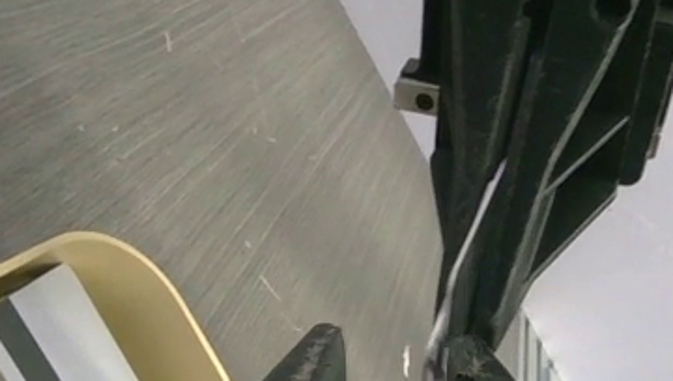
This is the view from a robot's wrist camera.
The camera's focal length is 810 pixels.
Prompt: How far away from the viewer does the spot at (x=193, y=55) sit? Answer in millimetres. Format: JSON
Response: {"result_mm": 446}

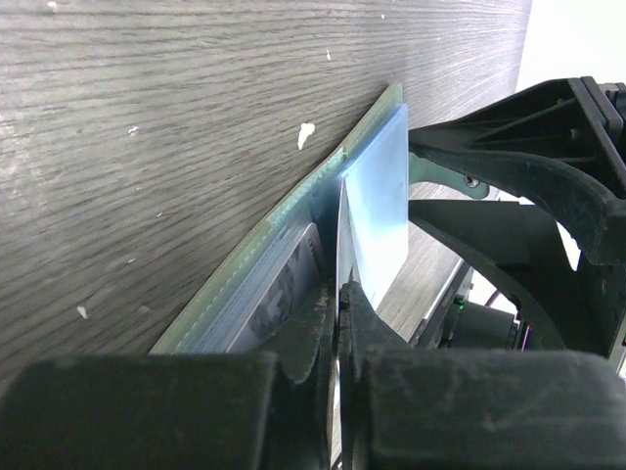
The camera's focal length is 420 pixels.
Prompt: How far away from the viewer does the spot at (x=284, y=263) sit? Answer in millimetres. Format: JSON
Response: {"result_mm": 134}

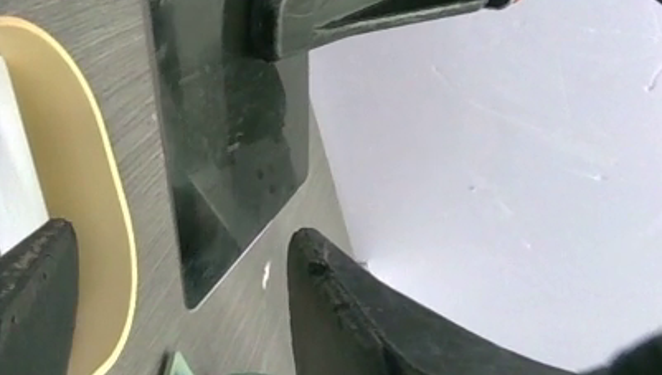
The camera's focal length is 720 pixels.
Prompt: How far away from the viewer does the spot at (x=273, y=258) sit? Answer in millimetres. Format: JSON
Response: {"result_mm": 506}

